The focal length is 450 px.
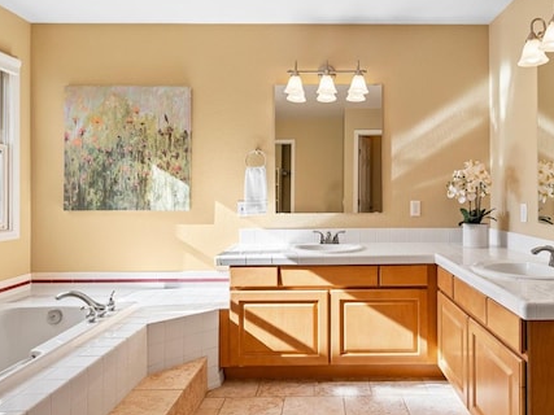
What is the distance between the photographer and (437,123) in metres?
3.12

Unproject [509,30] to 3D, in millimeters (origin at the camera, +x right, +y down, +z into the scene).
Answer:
(1498, -1145, 2713)

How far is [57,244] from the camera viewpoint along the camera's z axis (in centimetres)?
342

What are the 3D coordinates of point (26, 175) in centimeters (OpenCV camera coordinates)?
(-174, -23, 336)

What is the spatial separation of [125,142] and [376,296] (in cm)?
205

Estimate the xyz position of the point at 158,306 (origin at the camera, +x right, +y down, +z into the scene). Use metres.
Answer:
(-0.71, 0.60, 2.84)

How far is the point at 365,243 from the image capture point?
3.18 m

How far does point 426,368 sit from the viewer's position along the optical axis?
2794 millimetres

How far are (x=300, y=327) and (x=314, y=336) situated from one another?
102 mm

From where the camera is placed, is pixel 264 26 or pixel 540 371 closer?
pixel 540 371

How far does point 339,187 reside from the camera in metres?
3.19

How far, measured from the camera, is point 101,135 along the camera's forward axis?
3330mm

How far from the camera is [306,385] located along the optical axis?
109 inches

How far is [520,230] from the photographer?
261cm

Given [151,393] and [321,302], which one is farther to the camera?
[321,302]

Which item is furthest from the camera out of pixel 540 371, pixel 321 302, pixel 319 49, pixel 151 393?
pixel 319 49

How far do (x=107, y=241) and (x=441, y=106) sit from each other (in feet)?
8.53

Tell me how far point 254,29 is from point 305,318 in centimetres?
205

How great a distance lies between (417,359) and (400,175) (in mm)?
1269

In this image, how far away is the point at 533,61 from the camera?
2.13m

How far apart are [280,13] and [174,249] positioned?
5.94 ft

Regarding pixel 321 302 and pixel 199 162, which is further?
pixel 199 162

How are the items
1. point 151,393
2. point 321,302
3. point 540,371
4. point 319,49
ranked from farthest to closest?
point 319,49
point 321,302
point 151,393
point 540,371
